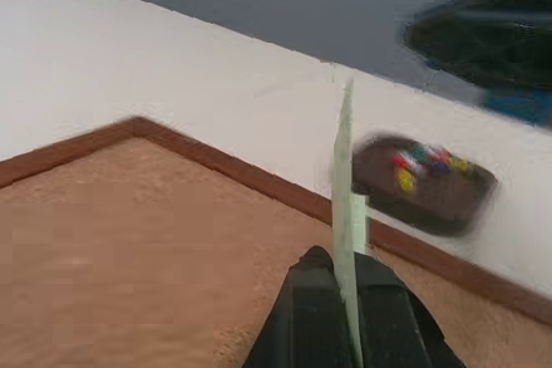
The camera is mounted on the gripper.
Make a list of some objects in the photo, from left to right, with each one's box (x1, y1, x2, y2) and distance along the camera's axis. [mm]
dark brown tray: [353, 136, 497, 236], 279 mm
colorful push pin: [394, 151, 424, 176], 308 mm
colorful push pin: [396, 167, 417, 193], 292 mm
colorful push pin: [425, 146, 452, 162], 327 mm
colorful push pin: [450, 156, 473, 175], 321 mm

